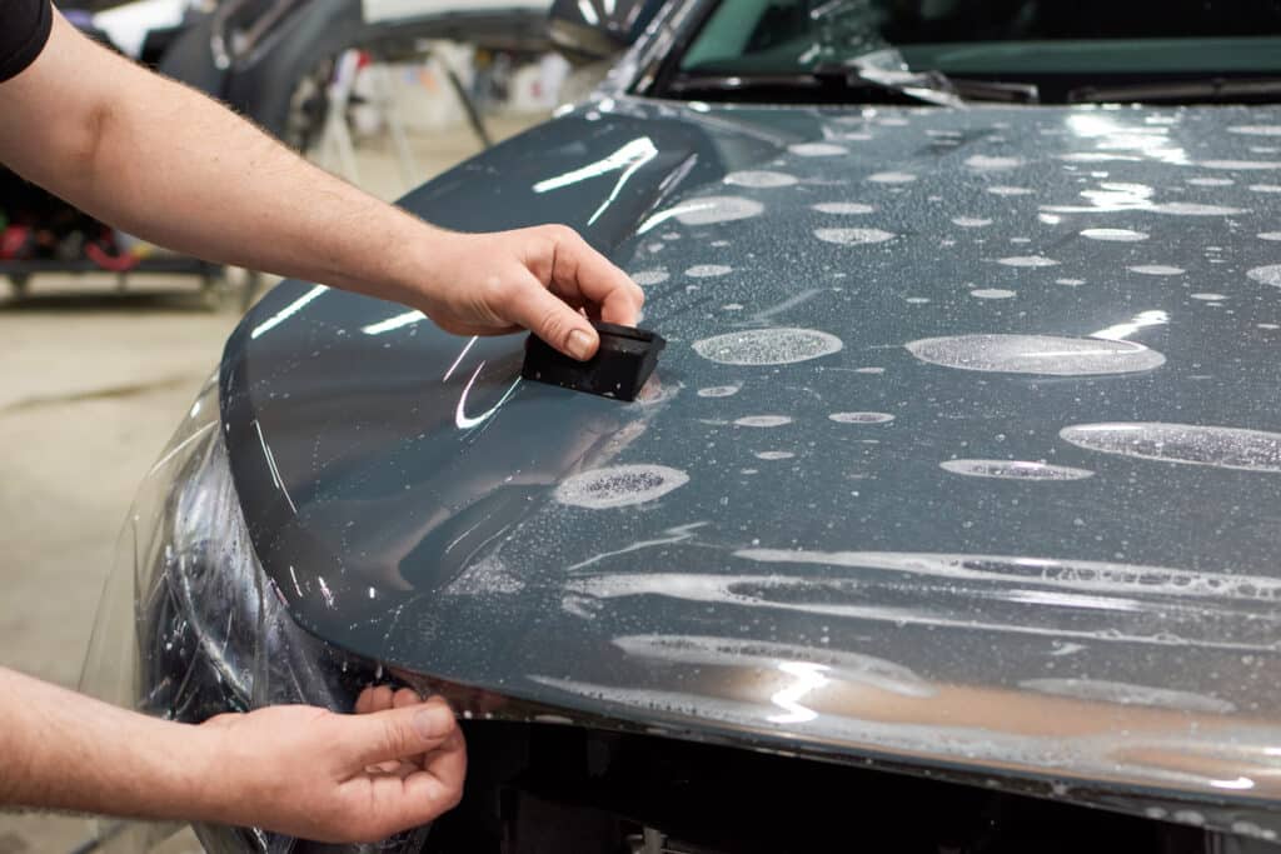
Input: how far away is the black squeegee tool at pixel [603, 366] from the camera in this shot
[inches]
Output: 52.0 inches
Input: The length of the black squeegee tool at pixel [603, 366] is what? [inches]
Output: 3.5 inches
